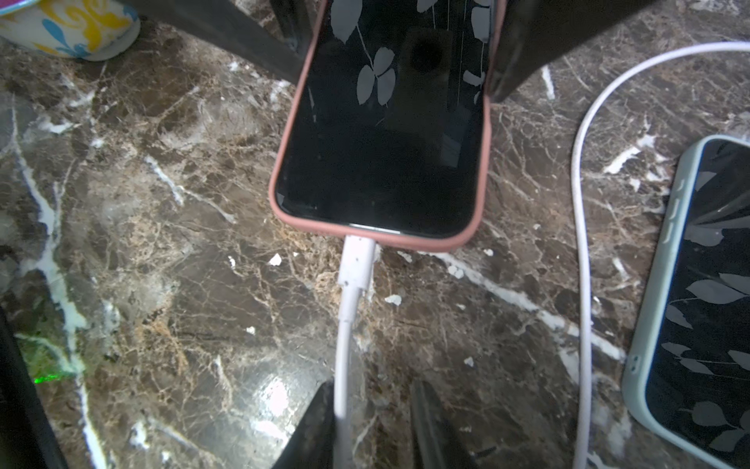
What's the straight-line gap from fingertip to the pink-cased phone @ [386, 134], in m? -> The pink-cased phone @ [386, 134] is 0.085 m away.
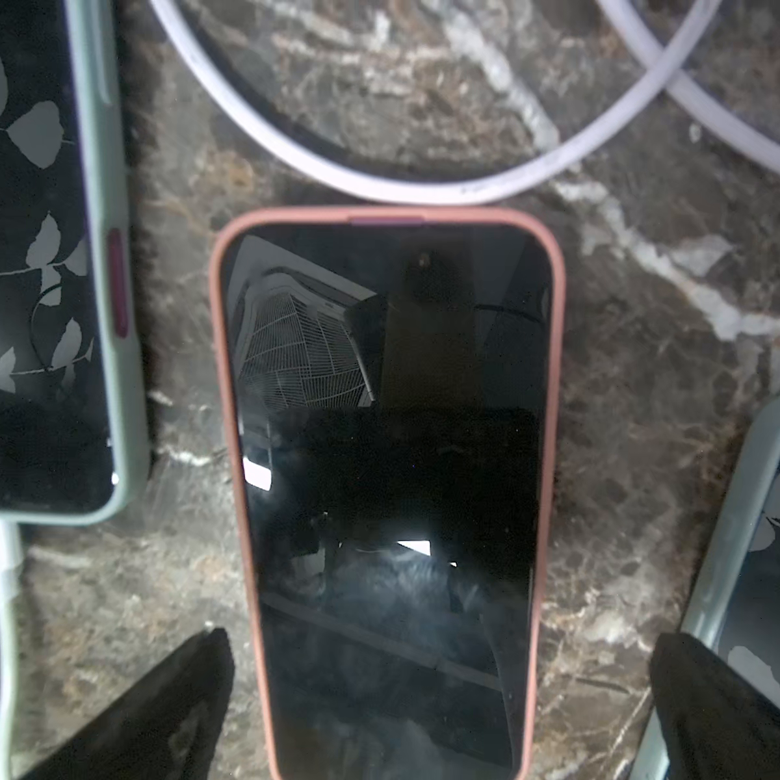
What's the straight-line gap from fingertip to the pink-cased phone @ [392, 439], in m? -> The pink-cased phone @ [392, 439] is 0.044 m away.
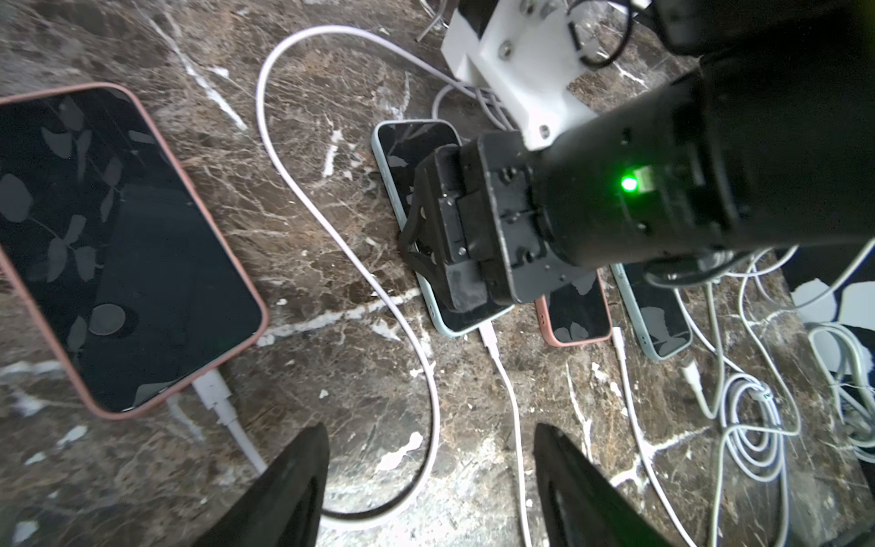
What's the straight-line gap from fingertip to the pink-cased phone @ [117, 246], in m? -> The pink-cased phone @ [117, 246] is 0.167 m away.
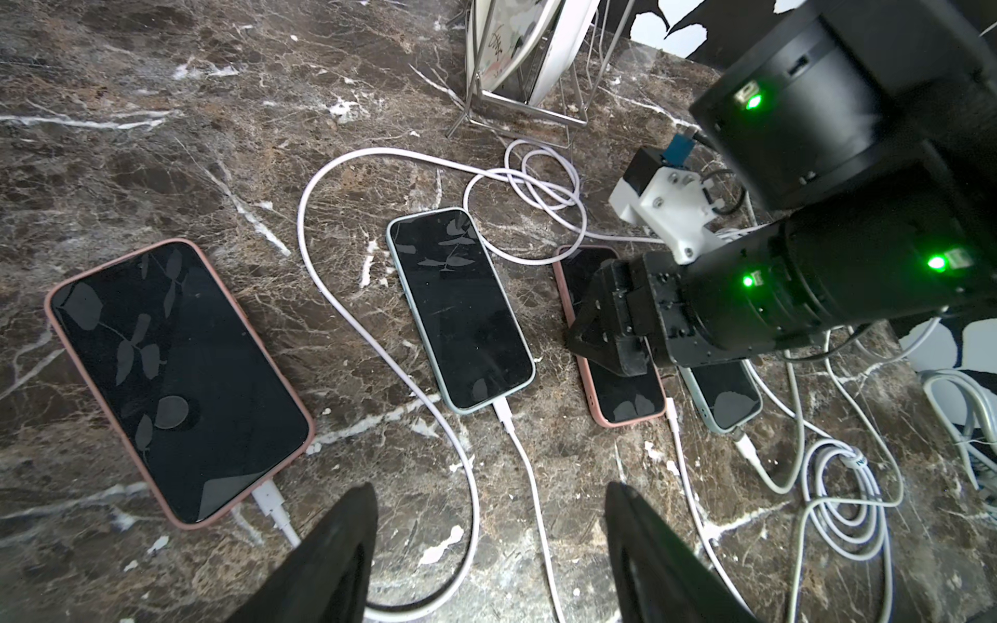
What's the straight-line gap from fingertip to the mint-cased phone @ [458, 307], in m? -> The mint-cased phone @ [458, 307] is 0.180 m away.
